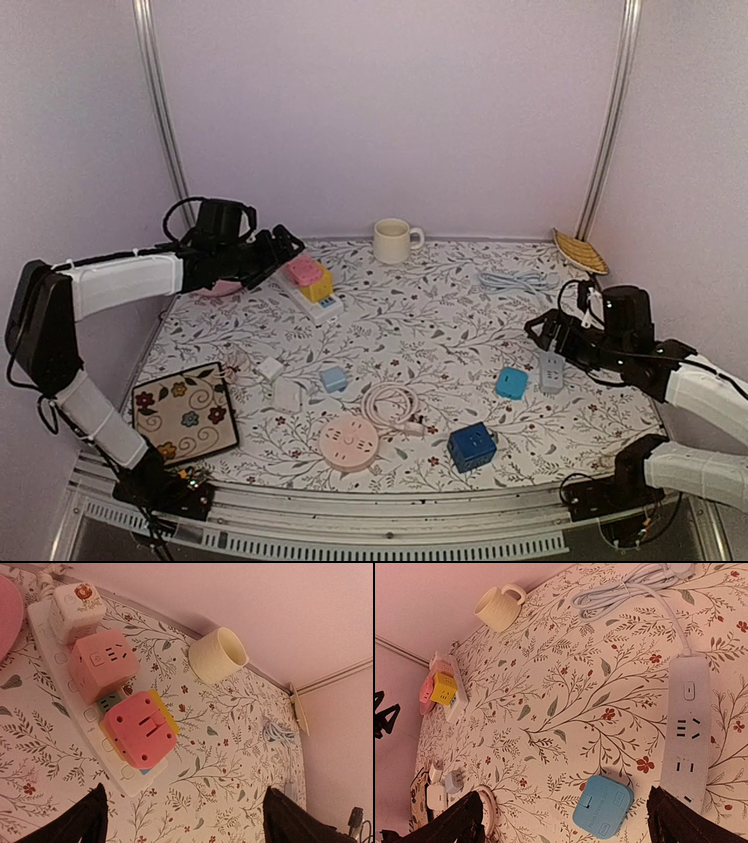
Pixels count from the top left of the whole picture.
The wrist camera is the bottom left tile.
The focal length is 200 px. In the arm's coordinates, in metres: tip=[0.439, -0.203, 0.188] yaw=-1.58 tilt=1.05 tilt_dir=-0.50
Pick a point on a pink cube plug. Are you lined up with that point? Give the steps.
Pink cube plug: at (140, 729)
Going straight down, the gripper lands at: (94, 785)
Gap right in the image ≈ 0.008 m
Gap up in the image ≈ 0.057 m
Image right, in the arm's axes = (cos(yaw), sin(yaw)) = (cos(-1.58), sin(-1.58)) = (-0.009, -1.000)
Image up, in the arm's axes = (-sin(yaw), cos(yaw)) = (1.000, -0.009)
Move = gap right * image right + gap up * image up = 0.008 * (-0.009, -1.000) + 0.057 * (1.000, -0.009) = (0.057, -0.009) m
Target = tip + move = (0.439, -0.203) + (0.057, -0.009) = (0.496, -0.212) m
Distance to move = sqrt(0.057^2 + (-0.009)^2) = 0.058 m
Lined up (within 0.02 m)? 0.058 >= 0.02, so no
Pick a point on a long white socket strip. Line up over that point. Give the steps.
Long white socket strip: at (131, 776)
Going straight down, the gripper lands at: (94, 785)
Gap right in the image ≈ 0.039 m
Gap up in the image ≈ 0.017 m
Image right, in the arm's axes = (cos(yaw), sin(yaw)) = (cos(-1.58), sin(-1.58)) = (-0.009, -1.000)
Image up, in the arm's axes = (-sin(yaw), cos(yaw)) = (1.000, -0.009)
Move = gap right * image right + gap up * image up = 0.039 * (-0.009, -1.000) + 0.017 * (1.000, -0.009) = (0.017, -0.039) m
Target = tip + move = (0.439, -0.203) + (0.017, -0.039) = (0.456, -0.242) m
Distance to move = sqrt(0.017^2 + (-0.039)^2) = 0.043 m
Lined up before moving (within 0.02 m)? 0.043 >= 0.02, so no
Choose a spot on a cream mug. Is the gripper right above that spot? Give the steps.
Cream mug: at (218, 656)
Going straight down, the gripper lands at: (94, 785)
Gap right in the image ≈ 0.167 m
Gap up in the image ≈ 0.231 m
Image right, in the arm's axes = (cos(yaw), sin(yaw)) = (cos(-1.58), sin(-1.58)) = (-0.009, -1.000)
Image up, in the arm's axes = (-sin(yaw), cos(yaw)) = (1.000, -0.009)
Move = gap right * image right + gap up * image up = 0.167 * (-0.009, -1.000) + 0.231 * (1.000, -0.009) = (0.229, -0.169) m
Target = tip + move = (0.439, -0.203) + (0.229, -0.169) = (0.668, -0.372) m
Distance to move = sqrt(0.229^2 + (-0.169)^2) = 0.285 m
Lined up (within 0.02 m)? 0.285 >= 0.02, so no
